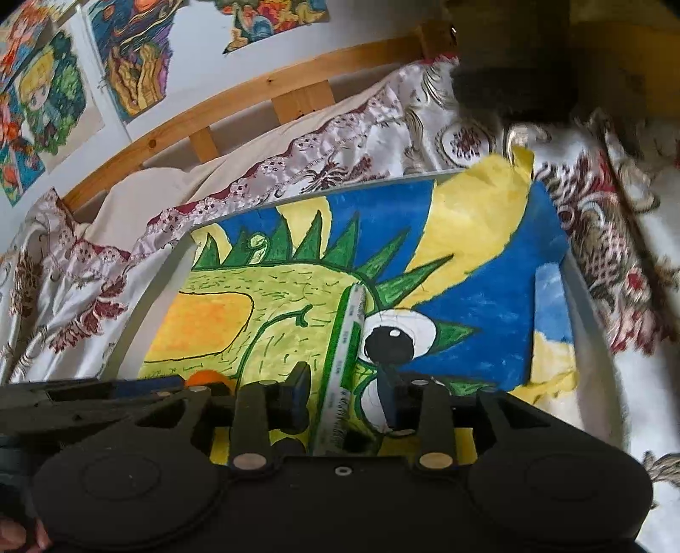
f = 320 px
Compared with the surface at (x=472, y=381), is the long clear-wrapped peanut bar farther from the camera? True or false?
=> No long clear-wrapped peanut bar in view, so I can't say.
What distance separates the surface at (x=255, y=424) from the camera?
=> Roughly 70 millimetres from the viewpoint.
